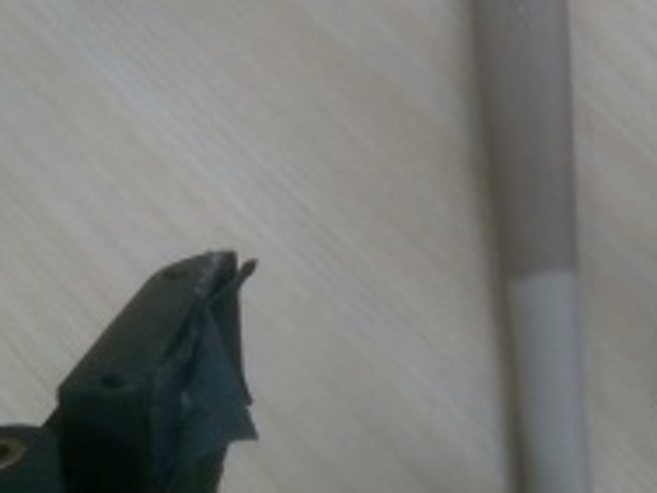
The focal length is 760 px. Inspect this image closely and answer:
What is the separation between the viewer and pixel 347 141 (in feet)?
0.61

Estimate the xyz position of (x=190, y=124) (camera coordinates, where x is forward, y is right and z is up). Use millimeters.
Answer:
(186, -33, 29)

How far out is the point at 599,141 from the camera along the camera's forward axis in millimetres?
190

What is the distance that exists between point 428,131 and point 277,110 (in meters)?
0.04

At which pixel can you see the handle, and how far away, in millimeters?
(525, 127), 185 millimeters

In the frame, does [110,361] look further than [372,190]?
No

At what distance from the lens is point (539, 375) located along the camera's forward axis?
163 mm

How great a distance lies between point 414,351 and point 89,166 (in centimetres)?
8.6

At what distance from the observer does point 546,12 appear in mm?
199

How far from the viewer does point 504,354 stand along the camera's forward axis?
0.17 m

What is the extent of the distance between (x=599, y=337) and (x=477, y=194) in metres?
0.04

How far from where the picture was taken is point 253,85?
19.1cm

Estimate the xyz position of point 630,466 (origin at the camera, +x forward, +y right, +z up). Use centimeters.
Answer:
(15.9, 6.5, -4.8)

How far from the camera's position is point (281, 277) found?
17.2cm

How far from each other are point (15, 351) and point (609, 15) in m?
0.17

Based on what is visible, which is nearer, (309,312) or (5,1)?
(309,312)

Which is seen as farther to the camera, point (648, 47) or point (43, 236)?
point (648, 47)

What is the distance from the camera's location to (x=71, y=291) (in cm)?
16.8
